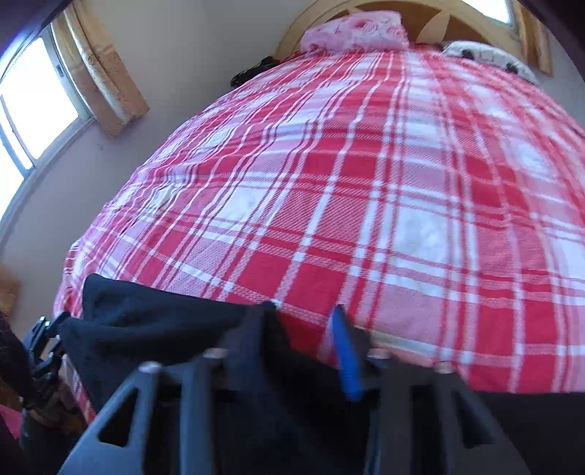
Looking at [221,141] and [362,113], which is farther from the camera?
[221,141]

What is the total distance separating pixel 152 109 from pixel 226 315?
4.788ft

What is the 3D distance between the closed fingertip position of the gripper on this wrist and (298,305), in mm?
7

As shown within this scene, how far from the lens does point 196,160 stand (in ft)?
1.009

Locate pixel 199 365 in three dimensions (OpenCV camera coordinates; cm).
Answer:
(-3.4, 4.2, 6.8)

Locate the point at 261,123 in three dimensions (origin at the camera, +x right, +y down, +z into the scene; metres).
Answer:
(-0.052, -0.202, 0.315)

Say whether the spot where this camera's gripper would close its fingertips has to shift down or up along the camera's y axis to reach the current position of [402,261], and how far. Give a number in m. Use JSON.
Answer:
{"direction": "up", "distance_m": 0.030}

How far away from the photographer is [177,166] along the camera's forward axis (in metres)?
0.315

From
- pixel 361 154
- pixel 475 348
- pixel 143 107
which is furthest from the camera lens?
pixel 143 107

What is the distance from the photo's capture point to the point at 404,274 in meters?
0.127

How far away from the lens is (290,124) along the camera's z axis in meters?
0.281

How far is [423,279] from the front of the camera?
0.121 meters

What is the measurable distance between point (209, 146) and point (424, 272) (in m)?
0.354

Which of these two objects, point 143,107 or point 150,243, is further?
point 143,107

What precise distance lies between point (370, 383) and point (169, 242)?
0.221m

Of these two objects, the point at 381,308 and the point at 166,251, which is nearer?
the point at 381,308

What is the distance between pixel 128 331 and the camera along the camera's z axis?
0.126m

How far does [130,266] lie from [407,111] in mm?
393

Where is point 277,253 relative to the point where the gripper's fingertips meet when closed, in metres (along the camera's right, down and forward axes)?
(-0.013, -0.034, 0.033)

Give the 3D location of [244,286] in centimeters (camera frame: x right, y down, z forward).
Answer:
(-3.5, 2.5, 15.4)

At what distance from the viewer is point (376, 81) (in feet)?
1.112

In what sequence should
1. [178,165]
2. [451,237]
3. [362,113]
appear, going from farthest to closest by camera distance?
[178,165], [362,113], [451,237]

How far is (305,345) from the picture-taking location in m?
0.121

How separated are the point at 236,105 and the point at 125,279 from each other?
0.473 meters

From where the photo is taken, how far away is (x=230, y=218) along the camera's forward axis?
0.659 ft

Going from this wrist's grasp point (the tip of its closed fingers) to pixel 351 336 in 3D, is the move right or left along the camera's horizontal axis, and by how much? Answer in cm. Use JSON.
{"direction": "right", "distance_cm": 2.3}

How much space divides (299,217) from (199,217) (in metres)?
0.111
